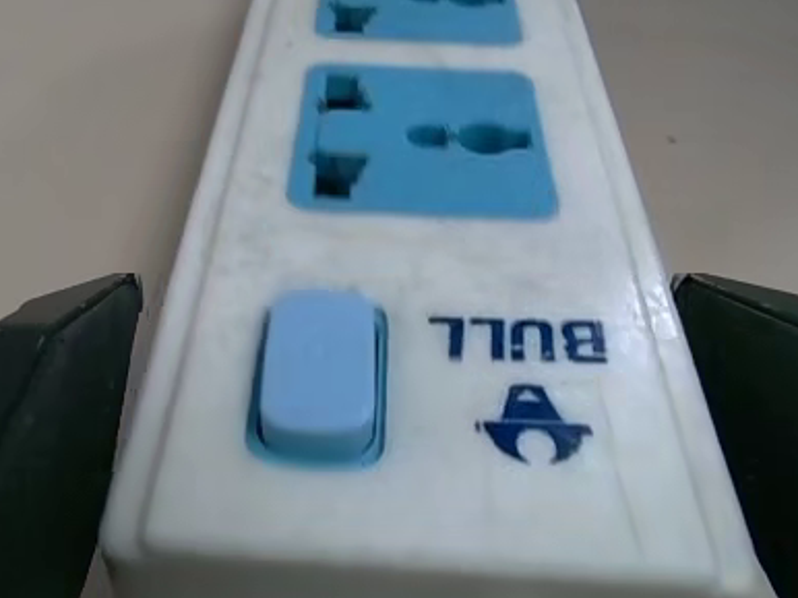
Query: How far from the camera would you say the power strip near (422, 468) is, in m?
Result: 0.072 meters.
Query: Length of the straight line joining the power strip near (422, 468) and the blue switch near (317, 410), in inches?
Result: 0.4 inches.
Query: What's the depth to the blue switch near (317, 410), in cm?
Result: 7.3 centimeters.
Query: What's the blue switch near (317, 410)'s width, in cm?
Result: 1.1 centimeters.
